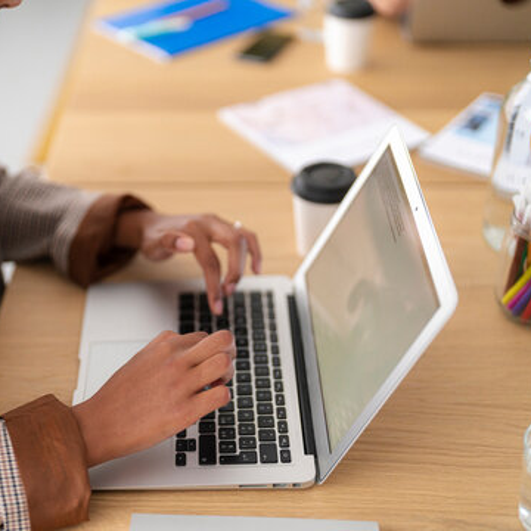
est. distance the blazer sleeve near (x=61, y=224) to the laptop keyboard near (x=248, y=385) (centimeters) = 37
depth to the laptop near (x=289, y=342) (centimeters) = 151
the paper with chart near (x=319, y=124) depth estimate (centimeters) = 194
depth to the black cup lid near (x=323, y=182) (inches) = 64
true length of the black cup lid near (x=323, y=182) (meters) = 0.08
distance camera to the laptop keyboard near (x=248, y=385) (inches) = 57
